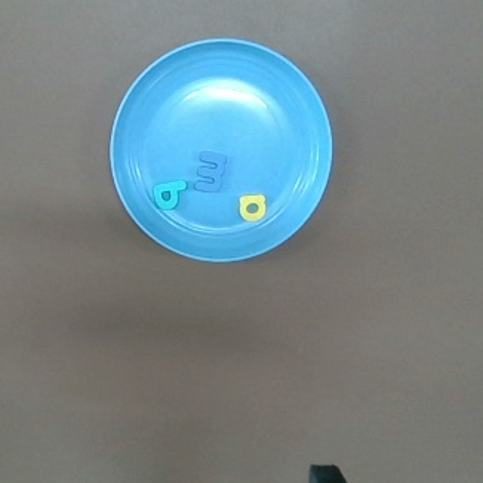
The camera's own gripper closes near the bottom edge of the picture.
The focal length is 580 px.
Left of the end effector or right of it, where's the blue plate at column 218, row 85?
Right.
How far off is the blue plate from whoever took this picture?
51 cm.
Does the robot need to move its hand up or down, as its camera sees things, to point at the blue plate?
Up.
